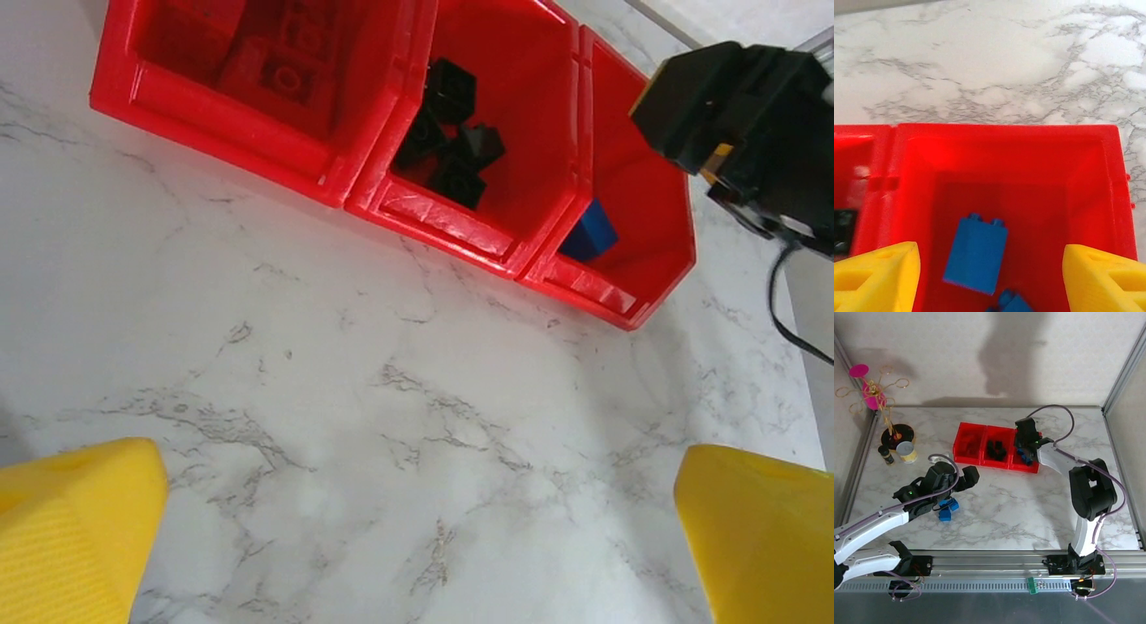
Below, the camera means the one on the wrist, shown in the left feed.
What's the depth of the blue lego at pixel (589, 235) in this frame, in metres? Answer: 0.368 metres.
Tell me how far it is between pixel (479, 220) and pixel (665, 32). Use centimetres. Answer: 48.6 centimetres.
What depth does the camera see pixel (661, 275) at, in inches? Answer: 14.3 inches.
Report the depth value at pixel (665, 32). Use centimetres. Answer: 59.9 centimetres.
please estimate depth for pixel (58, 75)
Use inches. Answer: 9.3 inches.
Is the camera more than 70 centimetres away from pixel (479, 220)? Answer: No.
